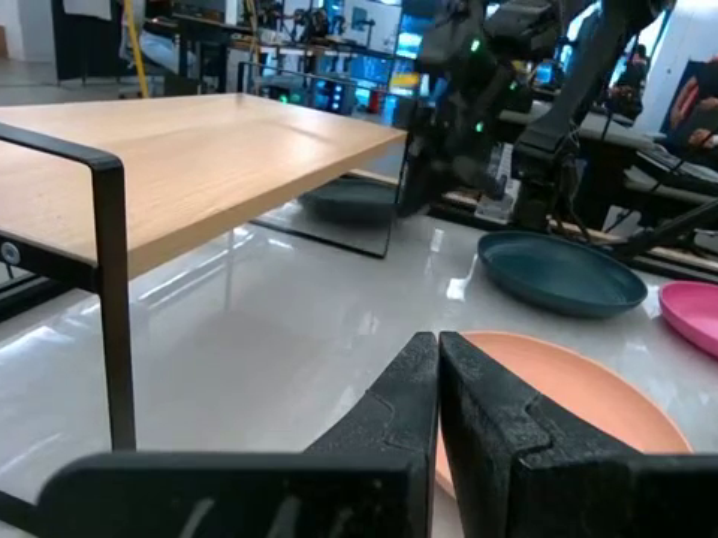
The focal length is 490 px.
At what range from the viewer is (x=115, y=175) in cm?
15.6

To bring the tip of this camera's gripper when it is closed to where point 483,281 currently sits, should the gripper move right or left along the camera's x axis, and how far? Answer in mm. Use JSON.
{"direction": "right", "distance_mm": 127}

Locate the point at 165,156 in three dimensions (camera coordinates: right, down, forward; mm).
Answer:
(-110, -64, 284)

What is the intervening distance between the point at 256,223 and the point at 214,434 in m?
0.35

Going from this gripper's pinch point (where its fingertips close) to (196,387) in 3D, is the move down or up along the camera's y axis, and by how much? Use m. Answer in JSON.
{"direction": "down", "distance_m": 0.060}

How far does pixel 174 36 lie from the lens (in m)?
3.65

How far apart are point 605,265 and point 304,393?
424 mm

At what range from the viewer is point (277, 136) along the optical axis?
0.37 metres

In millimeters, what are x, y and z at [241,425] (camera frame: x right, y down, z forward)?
(-73, 97, 306)

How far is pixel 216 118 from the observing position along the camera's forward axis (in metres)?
0.39

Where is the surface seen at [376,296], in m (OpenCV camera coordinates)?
(0.018, 0.027, 0.479)

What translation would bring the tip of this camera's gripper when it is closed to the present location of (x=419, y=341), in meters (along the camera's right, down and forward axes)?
(-0.005, -0.005, -0.011)

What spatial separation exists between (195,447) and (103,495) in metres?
0.28

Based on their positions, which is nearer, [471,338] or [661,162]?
[471,338]

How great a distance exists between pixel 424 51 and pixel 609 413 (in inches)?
15.13

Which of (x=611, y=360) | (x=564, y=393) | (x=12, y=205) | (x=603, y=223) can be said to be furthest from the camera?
(x=603, y=223)

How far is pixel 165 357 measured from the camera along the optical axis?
0.35 m

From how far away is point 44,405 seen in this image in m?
0.30

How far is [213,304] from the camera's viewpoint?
42.8 cm

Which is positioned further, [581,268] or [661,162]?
[661,162]

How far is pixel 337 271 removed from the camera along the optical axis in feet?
1.71

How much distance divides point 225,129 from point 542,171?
0.46 meters

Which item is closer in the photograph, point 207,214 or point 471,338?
point 207,214

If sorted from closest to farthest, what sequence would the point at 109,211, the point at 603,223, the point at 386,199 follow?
the point at 109,211
the point at 386,199
the point at 603,223

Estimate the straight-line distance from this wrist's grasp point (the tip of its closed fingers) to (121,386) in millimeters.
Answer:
132

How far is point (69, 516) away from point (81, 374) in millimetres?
338

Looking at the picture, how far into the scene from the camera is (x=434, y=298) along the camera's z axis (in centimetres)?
49.3
